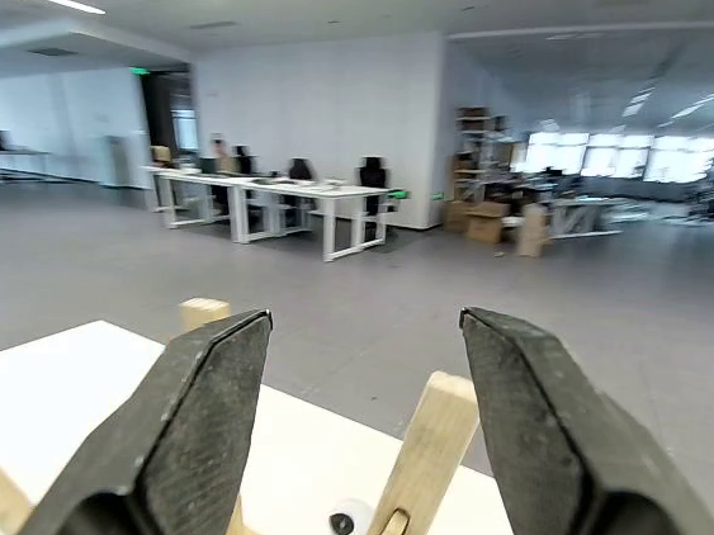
Q: Give me the depth of the spot at <97, 327>.
A. 0.75 metres
B. 0.29 metres
C. 0.47 metres
D. 1.22 metres
A: A
Q: Find the distance between the spot at <175, 524> and the camera.
A. 0.03 metres
B. 0.04 metres
C. 0.02 metres
D. 0.06 metres
A: D
Q: 0.1 metres: is the spot at <217, 360> farther than that from the camera?
A. No
B. Yes
A: A
Q: Estimate how far from the lens the spot at <140, 396> is.
A. 0.09 metres
B. 0.06 metres
A: B
Q: What is the depth value of the spot at <118, 522>, in metres? No need to be exact.
A: 0.05 metres
Q: Is the spot at <156, 375> at less than 0.1 metres from the camera?
A. No
B. Yes
A: B
